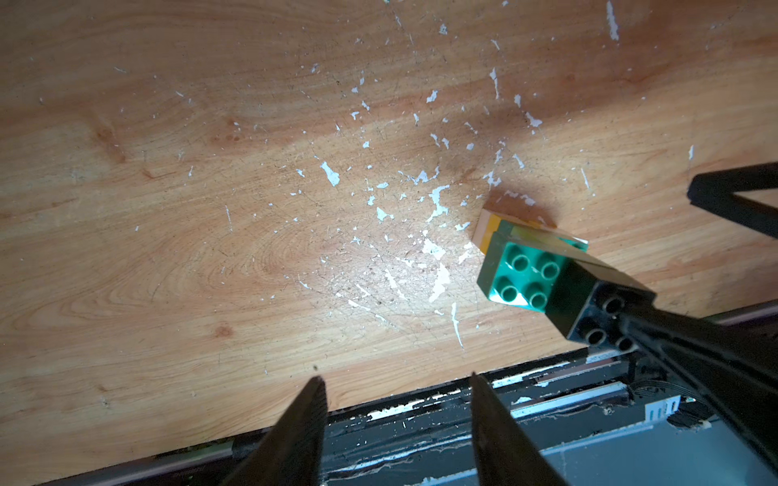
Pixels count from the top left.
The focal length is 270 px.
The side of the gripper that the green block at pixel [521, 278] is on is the right.
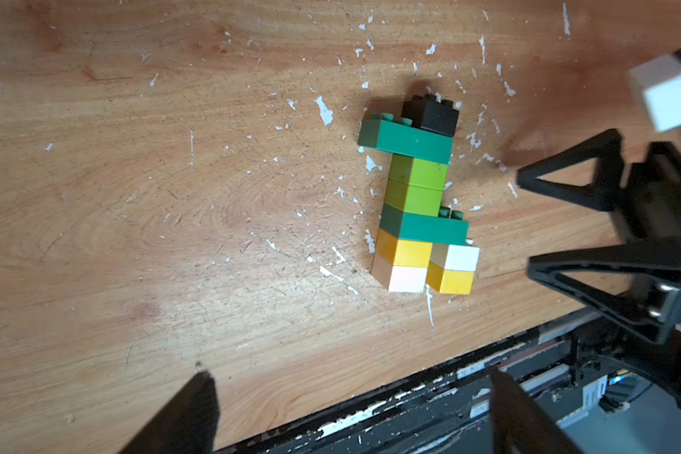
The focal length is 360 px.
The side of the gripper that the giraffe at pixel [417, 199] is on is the right.
